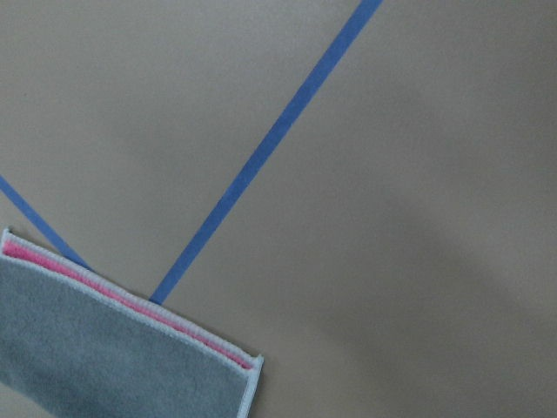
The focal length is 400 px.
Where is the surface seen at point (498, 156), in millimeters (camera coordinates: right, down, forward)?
(120, -28, 219)

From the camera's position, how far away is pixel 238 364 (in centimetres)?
27.8

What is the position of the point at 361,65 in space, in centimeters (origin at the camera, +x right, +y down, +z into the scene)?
(4.9, -8.4, 23.7)

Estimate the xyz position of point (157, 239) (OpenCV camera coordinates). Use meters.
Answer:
(-0.088, 0.023, 0.292)

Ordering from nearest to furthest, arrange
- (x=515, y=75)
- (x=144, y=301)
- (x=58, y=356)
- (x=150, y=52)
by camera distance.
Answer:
(x=515, y=75), (x=150, y=52), (x=144, y=301), (x=58, y=356)

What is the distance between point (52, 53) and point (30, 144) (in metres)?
0.073

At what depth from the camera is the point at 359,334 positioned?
0.826ft

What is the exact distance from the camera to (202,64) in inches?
10.56

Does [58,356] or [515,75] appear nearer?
[515,75]

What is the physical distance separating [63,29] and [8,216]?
160 millimetres

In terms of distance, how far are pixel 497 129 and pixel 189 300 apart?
0.224 meters

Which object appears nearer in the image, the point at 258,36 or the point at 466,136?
the point at 466,136

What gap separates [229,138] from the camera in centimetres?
26.7

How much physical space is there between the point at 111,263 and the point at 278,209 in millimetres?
143

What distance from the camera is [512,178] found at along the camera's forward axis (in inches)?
8.59

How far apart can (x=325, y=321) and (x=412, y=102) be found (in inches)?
5.67

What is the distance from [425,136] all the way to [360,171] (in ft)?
0.135

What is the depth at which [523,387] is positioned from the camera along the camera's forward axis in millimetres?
226

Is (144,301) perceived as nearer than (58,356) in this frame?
Yes

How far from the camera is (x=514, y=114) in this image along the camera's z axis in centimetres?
21.5

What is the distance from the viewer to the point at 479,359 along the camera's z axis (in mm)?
232

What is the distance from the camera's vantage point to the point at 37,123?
1.040ft

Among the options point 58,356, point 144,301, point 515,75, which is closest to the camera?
point 515,75
